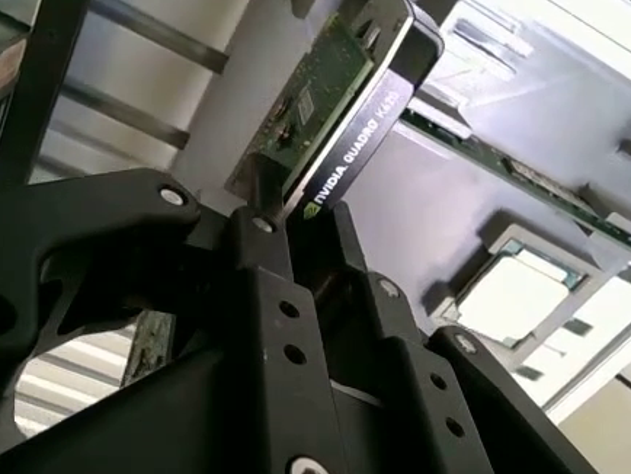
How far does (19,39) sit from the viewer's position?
0.20m

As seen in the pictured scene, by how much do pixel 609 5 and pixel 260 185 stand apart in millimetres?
179

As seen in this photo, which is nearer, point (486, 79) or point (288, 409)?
point (288, 409)

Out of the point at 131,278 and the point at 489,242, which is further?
the point at 489,242

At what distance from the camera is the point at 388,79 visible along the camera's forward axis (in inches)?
5.04

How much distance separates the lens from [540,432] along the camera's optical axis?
0.10 meters

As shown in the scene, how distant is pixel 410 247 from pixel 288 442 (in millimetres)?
225

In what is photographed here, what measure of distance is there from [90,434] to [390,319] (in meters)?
0.06

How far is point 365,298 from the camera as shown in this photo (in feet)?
0.38

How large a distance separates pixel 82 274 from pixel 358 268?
0.06m

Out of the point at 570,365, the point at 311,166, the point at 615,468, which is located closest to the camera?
the point at 311,166

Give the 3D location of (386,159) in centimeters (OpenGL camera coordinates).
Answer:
(3.1, 3.5, -25.9)

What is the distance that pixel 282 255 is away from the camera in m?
0.11

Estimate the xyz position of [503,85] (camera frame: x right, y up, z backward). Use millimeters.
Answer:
(77, 63, -242)

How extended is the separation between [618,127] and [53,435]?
10.29 inches

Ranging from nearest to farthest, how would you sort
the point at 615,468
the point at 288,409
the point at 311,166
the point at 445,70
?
the point at 288,409
the point at 311,166
the point at 445,70
the point at 615,468

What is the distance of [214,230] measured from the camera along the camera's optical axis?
0.12 meters

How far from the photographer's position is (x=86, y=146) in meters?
0.25

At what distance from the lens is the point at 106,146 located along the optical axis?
0.25 m

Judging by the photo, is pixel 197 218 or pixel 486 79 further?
pixel 486 79

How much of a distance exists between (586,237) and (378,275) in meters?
0.20

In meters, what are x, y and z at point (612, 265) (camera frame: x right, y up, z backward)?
(0.146, -0.014, -0.295)

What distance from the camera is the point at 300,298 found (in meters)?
0.10
